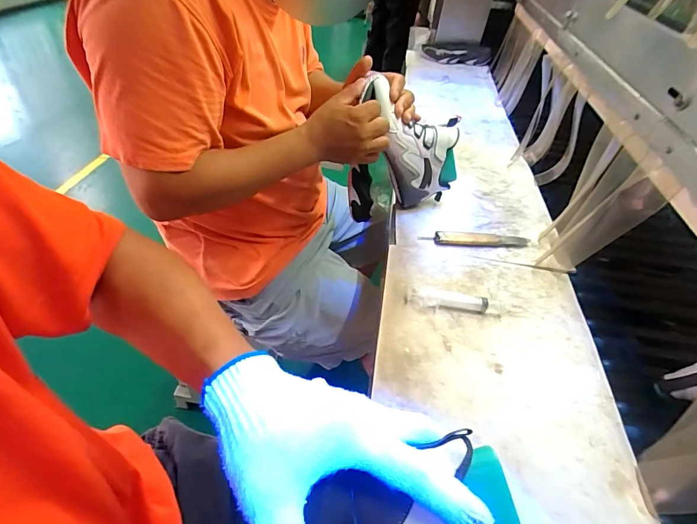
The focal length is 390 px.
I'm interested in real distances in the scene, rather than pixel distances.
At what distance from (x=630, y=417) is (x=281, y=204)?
2.028ft

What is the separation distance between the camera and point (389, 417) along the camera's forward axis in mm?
269

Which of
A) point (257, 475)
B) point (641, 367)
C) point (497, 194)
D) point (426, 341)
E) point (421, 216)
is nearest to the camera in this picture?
point (257, 475)

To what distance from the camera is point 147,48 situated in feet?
1.39

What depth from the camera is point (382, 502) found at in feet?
0.78

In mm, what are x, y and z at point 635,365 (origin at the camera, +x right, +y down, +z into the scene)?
(430, 155, 587)

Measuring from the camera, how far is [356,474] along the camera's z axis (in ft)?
0.79

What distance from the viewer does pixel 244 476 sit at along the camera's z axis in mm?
227

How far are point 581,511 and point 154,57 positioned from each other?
25.71 inches

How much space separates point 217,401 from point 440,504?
15.5 cm

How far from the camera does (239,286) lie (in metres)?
0.73

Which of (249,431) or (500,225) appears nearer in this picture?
(249,431)

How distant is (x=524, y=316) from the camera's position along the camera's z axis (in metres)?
0.57

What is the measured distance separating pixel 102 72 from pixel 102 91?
0.02m

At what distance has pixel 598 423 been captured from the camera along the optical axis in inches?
17.94

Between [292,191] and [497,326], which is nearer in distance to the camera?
[497,326]

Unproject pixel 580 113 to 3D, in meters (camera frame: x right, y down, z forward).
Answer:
(0.445, -0.284, 0.760)

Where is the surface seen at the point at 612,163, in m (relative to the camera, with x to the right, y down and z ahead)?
(0.398, -0.147, 0.597)

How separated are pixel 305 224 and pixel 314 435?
0.60 m

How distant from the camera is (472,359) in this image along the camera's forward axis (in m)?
0.51

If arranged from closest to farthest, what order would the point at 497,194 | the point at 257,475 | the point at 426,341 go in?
the point at 257,475 → the point at 426,341 → the point at 497,194

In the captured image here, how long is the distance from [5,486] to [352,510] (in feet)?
0.71
